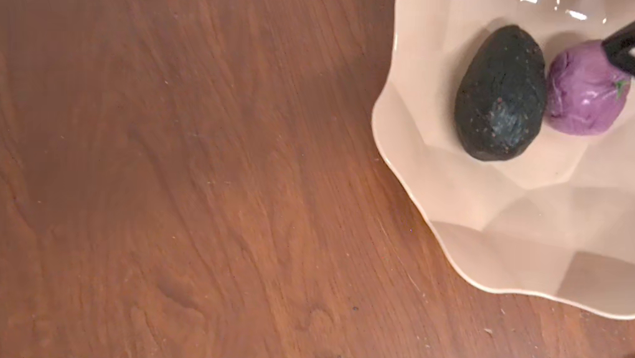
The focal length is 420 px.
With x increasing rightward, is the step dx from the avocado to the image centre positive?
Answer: no
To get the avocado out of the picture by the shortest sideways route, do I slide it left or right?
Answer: right
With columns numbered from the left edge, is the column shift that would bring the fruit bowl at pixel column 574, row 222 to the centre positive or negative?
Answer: negative
